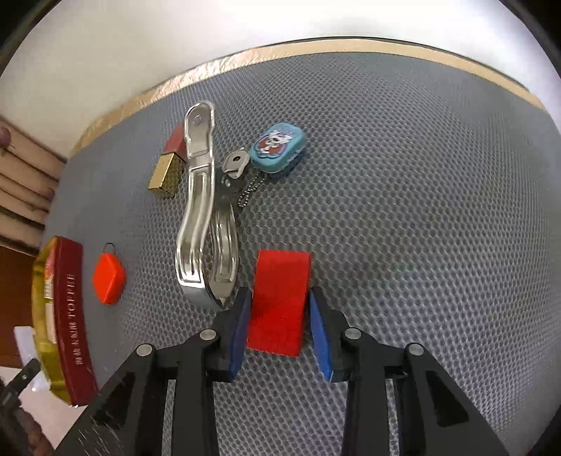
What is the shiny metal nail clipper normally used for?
Trimming nails
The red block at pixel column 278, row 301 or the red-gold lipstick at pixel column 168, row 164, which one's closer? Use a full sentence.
Between the red block at pixel column 278, row 301 and the red-gold lipstick at pixel column 168, row 164, the nearer to the camera turns out to be the red block.
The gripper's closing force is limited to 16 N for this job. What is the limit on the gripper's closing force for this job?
The closing force is limited to 16 N.
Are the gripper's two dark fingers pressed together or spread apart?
Spread apart
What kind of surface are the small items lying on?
They are lying on a dark grey textured surface with a gold-coloured rim.
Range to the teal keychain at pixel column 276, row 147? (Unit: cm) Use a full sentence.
Looking through the camera, the teal keychain at pixel column 276, row 147 is about 13.1 centimetres away.
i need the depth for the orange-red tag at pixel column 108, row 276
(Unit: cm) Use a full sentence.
The orange-red tag at pixel column 108, row 276 lies at roughly 14.6 centimetres from the camera.
